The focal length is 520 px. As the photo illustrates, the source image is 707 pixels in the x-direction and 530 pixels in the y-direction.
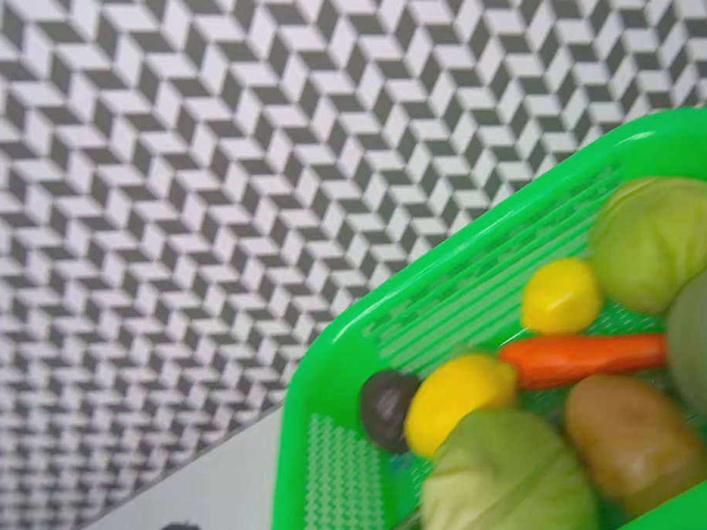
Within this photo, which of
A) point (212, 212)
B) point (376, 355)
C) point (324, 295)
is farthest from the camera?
point (324, 295)

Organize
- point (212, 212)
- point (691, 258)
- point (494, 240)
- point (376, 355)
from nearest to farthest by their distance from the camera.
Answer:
point (691, 258) → point (494, 240) → point (376, 355) → point (212, 212)

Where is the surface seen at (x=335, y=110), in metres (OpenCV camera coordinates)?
(-0.011, -0.122, 0.440)

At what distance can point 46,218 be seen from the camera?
0.484 metres

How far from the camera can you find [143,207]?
48.0 cm

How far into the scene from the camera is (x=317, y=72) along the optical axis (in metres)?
0.422

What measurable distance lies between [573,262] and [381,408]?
0.597 ft

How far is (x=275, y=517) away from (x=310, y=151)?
0.267 metres

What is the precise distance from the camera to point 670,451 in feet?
0.816

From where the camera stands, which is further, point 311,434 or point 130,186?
point 130,186

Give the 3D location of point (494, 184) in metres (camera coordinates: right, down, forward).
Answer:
(0.139, -0.073, 0.486)

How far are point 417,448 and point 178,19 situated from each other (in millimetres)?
341

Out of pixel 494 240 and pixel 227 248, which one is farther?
pixel 227 248

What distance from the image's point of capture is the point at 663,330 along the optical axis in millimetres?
354

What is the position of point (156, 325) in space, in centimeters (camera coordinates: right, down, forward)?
(-19.2, 5.5, 55.0)

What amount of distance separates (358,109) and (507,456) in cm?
28.7

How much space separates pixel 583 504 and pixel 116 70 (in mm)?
420

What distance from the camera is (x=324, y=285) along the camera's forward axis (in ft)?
1.753

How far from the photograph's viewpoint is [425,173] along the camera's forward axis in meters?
0.476

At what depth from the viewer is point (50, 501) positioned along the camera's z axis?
0.677 metres

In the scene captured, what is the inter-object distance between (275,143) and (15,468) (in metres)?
0.478

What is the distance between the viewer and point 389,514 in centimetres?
38.2
